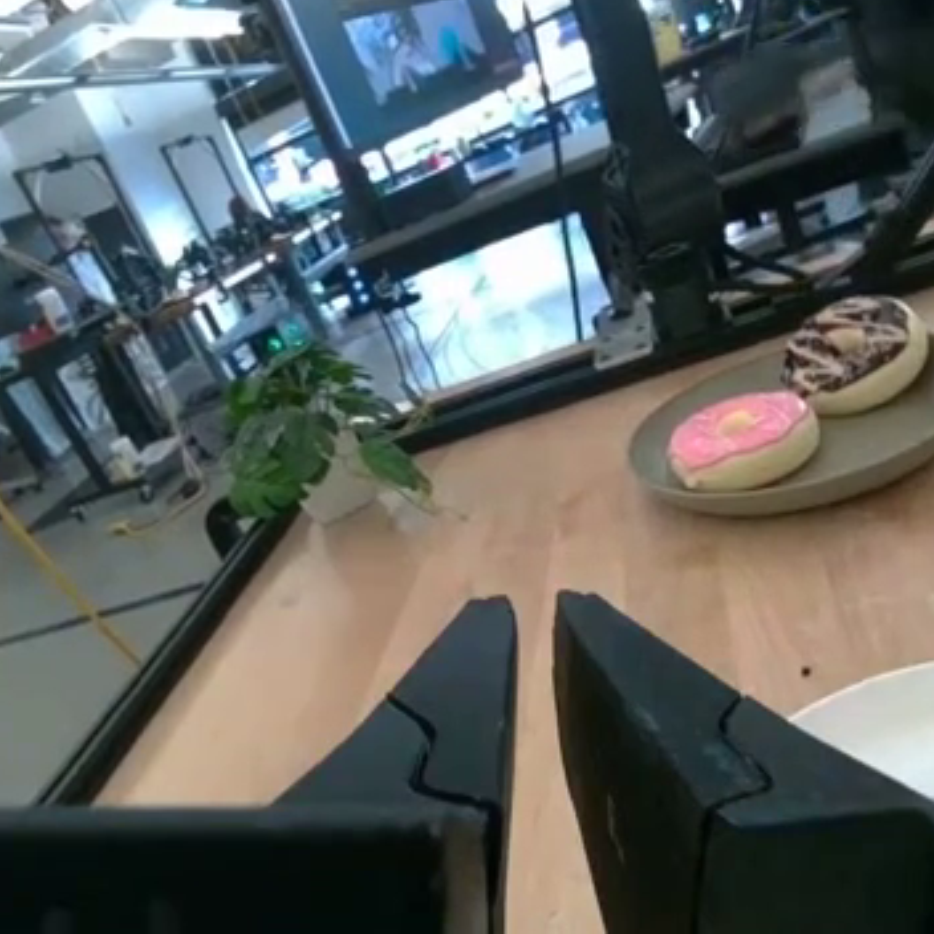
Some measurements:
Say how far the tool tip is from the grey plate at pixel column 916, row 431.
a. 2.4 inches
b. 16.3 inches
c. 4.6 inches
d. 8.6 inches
b. 16.3 inches
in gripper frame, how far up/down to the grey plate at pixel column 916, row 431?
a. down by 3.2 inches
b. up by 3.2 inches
a. down by 3.2 inches
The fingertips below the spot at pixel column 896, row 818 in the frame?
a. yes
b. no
b. no
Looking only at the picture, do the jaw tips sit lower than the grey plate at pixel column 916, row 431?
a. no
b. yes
b. yes
